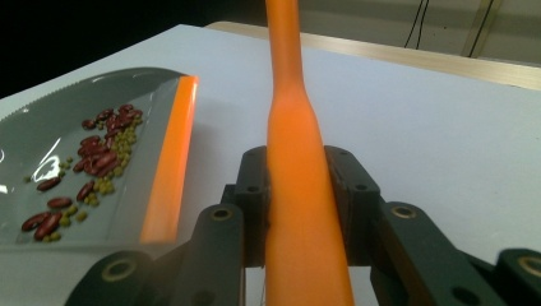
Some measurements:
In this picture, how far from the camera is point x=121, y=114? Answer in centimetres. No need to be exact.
It's about 25 cm away.
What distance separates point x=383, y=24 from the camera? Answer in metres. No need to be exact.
It's roughly 1.29 m from the lens.
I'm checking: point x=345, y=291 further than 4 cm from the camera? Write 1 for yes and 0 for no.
1
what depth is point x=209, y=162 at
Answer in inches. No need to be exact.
Point x=209, y=162 sits about 10 in away.
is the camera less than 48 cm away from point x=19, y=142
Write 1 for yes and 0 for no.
1
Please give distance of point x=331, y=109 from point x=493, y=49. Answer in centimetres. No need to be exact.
They're about 127 cm apart.
